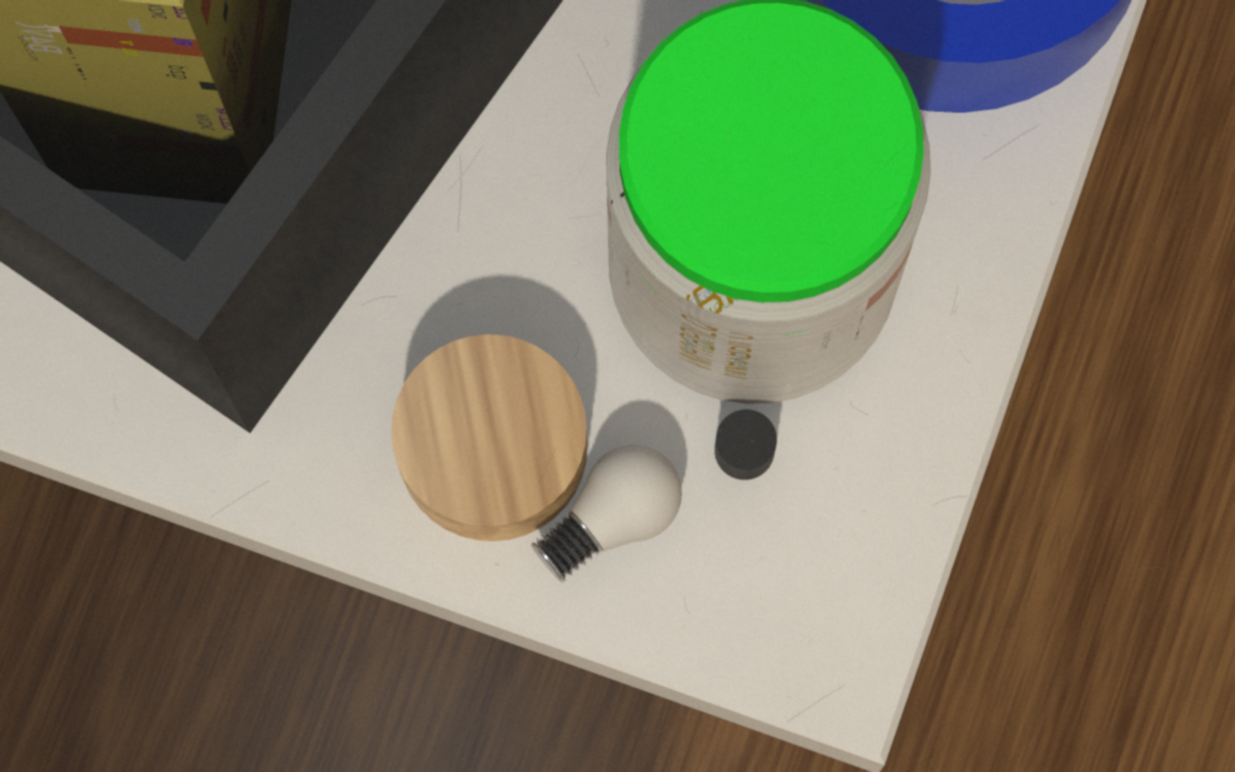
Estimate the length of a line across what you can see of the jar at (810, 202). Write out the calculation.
True size ≈ 7.7 cm
Edges: (607, 202), (925, 202)
Size in the image = 925 - 607 = 318 px
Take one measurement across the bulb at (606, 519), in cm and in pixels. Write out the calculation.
True size ≈ 4.3 cm
Edges: (552, 573), (667, 459)
Size in the image = sqrt((667 - 552)^2 + (573 - 459)^2) = 162 px
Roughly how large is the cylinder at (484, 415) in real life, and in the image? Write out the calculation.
True size ≈ 5.5 cm
Edges: (462, 339), (519, 537)
Size in the image = sqrt((519 - 462)^2 + (537 - 339)^2) = 206 px
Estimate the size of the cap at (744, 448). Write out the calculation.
True size ≈ 1.9 cm
Edges: (740, 478), (750, 409)
Size in the image = sqrt((750 - 740)^2 + (478 - 409)^2) = 70 px
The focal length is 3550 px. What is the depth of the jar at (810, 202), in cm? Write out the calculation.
Distance = focal length * true size / size in the image = 3550 * 7.7 / 318 = 86.0 cm
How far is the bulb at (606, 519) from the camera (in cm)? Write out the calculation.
Distance = focal length * true size / size in the image = 3550 * 4.3 / 162 = 94.2 cm
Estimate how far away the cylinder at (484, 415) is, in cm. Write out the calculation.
Distance = focal length * true size / size in the image = 3550 * 5.5 / 206 = 94.8 cm
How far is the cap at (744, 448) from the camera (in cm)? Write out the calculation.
Distance = focal length * true size / size in the image = 3550 * 1.9 / 70 = 96.4 cm
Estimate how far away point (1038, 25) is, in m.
0.93
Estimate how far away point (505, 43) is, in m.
0.95
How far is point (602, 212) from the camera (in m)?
0.97
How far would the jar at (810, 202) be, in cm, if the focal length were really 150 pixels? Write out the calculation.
Distance = focal length * true size / size in the image = 150 * 7.7 / 318 = 3.6 cm
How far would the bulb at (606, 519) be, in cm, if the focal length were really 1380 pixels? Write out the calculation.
Distance = focal length * true size / size in the image = 1380 * 4.3 / 162 = 36.6 cm
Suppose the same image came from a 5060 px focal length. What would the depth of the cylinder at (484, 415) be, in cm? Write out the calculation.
Distance = focal length * true size / size in the image = 5060 * 5.5 / 206 = 135.1 cm
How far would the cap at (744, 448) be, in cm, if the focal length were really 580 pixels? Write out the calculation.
Distance = focal length * true size / size in the image = 580 * 1.9 / 70 = 15.7 cm
